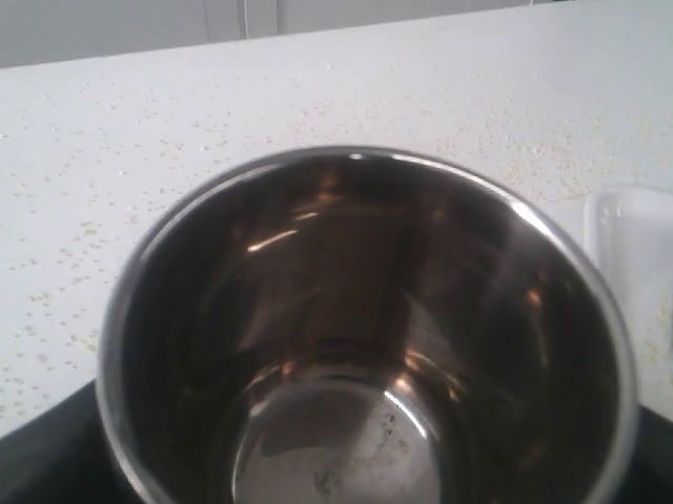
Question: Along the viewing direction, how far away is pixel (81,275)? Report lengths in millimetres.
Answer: 251 mm

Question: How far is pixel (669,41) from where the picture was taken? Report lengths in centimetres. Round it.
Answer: 49 cm

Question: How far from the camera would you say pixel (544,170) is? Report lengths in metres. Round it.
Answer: 0.33 m

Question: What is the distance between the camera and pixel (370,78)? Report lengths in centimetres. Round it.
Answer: 42 cm

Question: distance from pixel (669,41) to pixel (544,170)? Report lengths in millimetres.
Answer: 282 mm

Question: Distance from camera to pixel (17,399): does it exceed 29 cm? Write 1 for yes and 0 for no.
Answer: 0

